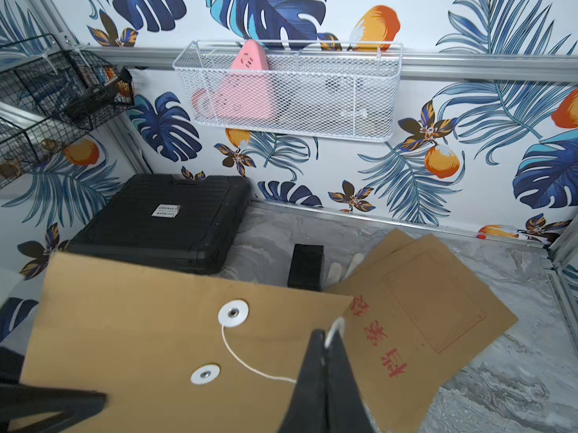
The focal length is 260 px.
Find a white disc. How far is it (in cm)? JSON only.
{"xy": [233, 313], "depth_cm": 22.0}
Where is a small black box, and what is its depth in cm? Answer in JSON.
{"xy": [306, 266], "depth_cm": 58.8}
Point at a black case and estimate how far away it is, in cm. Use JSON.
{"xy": [184, 242], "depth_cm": 60.9}
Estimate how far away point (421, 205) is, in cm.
70.1
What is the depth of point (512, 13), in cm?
40.5
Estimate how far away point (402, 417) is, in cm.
42.9
